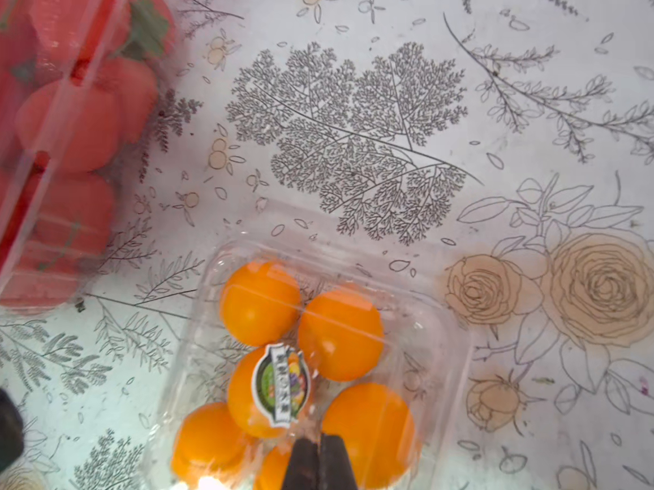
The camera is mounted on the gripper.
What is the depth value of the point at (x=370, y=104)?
Somewhere near 0.184 meters.
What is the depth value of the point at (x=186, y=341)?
Somewhere near 0.186 meters.
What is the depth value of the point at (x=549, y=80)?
Somewhere near 0.164 meters.
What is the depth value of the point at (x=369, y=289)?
Somewhere near 0.166 meters.
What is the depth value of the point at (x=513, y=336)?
Somewhere near 0.148 meters.
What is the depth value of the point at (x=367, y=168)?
Somewhere near 0.178 meters.
